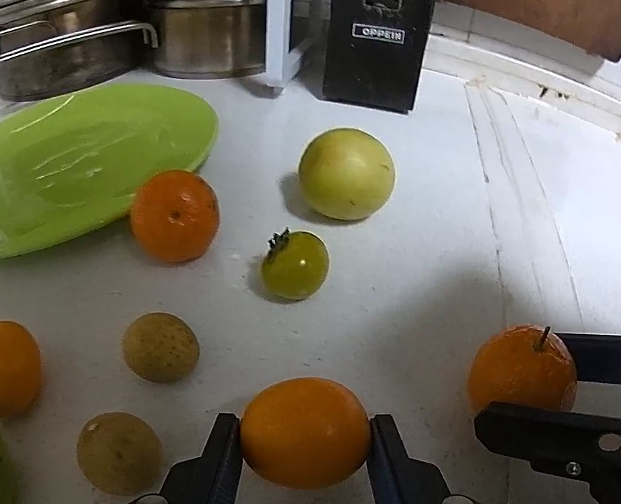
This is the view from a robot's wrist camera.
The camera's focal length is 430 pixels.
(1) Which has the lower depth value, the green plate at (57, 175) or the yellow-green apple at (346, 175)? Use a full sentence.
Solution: Comparing the green plate at (57, 175) and the yellow-green apple at (346, 175), the smaller distance from the camera belongs to the yellow-green apple.
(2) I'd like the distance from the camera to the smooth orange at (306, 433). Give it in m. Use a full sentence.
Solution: Measured from the camera, the smooth orange at (306, 433) is 0.100 metres away.
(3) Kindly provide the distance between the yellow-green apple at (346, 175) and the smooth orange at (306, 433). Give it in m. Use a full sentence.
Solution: distance from the yellow-green apple at (346, 175) to the smooth orange at (306, 433) is roughly 0.136 metres
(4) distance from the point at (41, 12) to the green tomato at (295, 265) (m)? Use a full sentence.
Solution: The distance of the point at (41, 12) from the green tomato at (295, 265) is about 0.379 metres.
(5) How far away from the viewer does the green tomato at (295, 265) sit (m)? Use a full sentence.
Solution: The z-distance from the camera to the green tomato at (295, 265) is 0.174 metres.
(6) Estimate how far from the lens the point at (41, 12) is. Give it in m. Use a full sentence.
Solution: Along the camera's viewing axis, the point at (41, 12) is 0.311 metres out.
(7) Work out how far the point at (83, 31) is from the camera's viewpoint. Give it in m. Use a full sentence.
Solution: From the lens, the point at (83, 31) is about 0.343 metres away.
